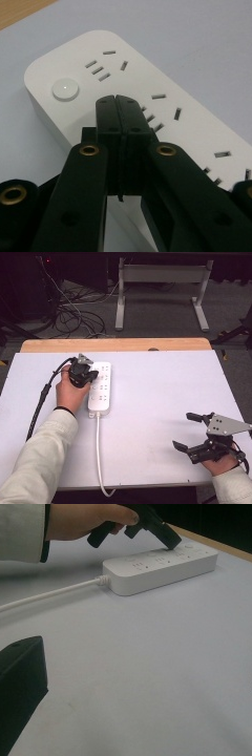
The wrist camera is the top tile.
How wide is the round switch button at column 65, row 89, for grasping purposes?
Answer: 0.6 in.
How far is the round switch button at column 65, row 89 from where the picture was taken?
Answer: 5.0 in.
